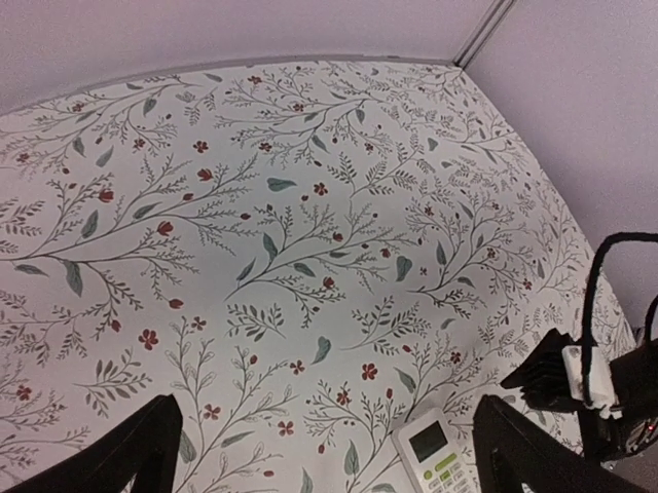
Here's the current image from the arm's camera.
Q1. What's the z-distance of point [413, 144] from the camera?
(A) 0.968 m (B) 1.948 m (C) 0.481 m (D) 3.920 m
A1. C

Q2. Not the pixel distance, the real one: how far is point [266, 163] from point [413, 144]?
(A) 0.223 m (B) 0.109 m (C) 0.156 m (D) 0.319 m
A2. A

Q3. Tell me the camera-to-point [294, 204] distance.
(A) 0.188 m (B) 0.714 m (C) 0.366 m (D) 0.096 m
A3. C

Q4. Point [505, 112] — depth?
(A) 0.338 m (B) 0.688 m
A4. B

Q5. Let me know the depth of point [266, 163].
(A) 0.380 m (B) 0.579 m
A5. A

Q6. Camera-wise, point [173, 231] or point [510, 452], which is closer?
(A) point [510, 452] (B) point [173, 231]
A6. A

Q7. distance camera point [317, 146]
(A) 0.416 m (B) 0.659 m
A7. A

